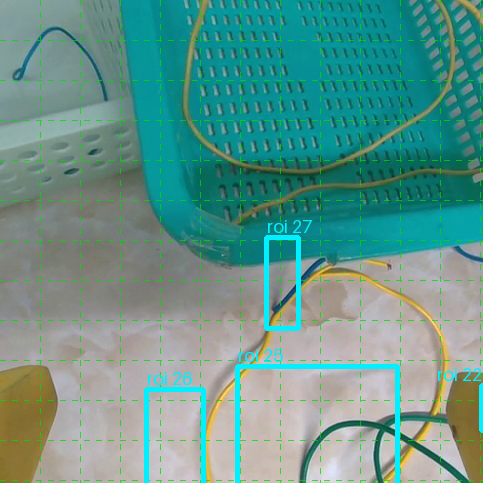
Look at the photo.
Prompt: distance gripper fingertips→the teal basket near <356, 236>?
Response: About 3.1 in.

